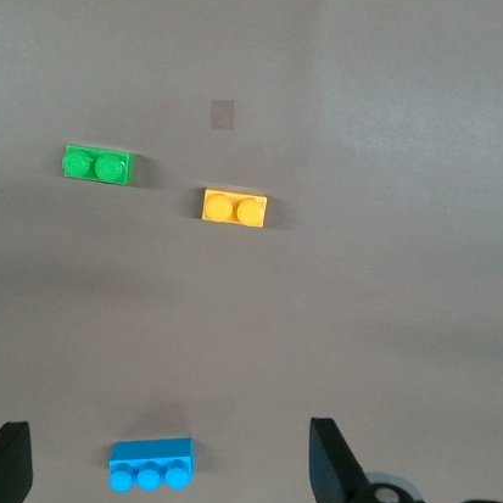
Operator: How wide is the yellow block at (242, 208) where the fingers would close on it? Answer in inches. Just the number.
Robot: 1.2
Operator: Length of the yellow block at (242, 208)? Answer in inches. Just the number.
Robot: 2.4
Operator: Estimate depth: the yellow block at (242, 208). Answer in inches. Just the number.
Robot: 18.2
